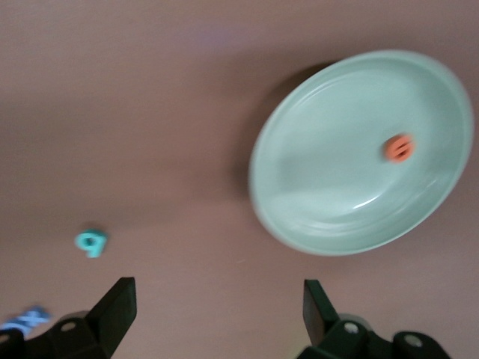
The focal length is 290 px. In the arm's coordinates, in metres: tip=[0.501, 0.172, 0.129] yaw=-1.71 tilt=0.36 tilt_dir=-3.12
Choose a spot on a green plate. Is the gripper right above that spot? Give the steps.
Green plate: at (330, 196)
Going straight down, the gripper lands at: (220, 179)
Gap right in the picture ≈ 0.112 m
Gap up in the picture ≈ -0.023 m
Picture right, in the arm's axes = (cos(yaw), sin(yaw)) = (cos(-1.71), sin(-1.71)) = (-0.139, -0.990)
Picture up, in the arm's axes = (-sin(yaw), cos(yaw)) = (0.990, -0.139)
Move = gap right × picture right + gap up × picture up = 0.112 × (-0.139, -0.990) + (-0.023) × (0.990, -0.139) = (-0.038, -0.108) m
Goal = tip + move = (0.501, 0.172) + (-0.038, -0.108) = (0.463, 0.064) m
Length of the move = √((-0.038)² + (-0.108)²) = 0.114 m
Lined up (within 0.02 m)? 0.114 ≥ 0.02, so no
